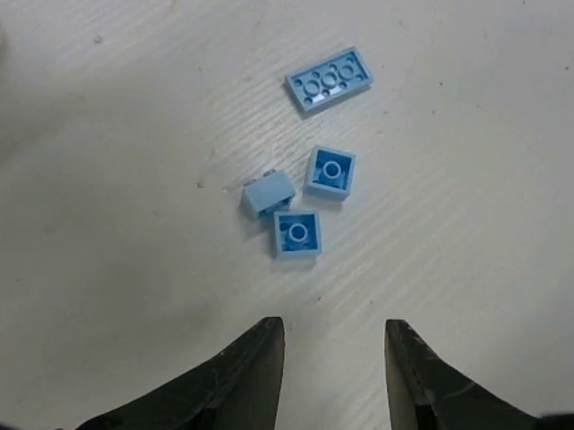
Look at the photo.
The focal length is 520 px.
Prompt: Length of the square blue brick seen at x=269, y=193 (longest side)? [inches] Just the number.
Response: 0.7

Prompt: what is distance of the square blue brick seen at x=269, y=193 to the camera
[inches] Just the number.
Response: 7.0

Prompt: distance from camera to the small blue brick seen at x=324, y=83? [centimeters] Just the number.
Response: 19.9

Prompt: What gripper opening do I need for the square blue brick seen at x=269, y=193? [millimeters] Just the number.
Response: 12

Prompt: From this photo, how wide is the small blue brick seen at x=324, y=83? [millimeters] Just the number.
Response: 18

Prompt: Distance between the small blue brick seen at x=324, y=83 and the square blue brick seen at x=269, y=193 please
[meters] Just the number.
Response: 0.054

